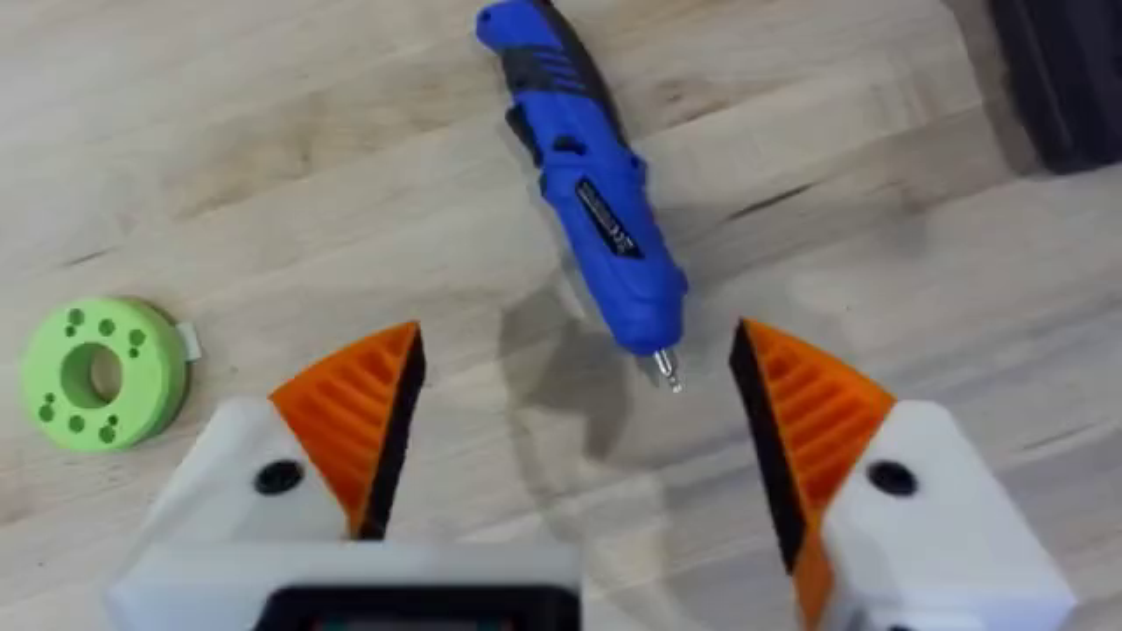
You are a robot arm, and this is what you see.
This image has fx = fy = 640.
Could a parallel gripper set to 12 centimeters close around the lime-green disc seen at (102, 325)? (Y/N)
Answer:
Y
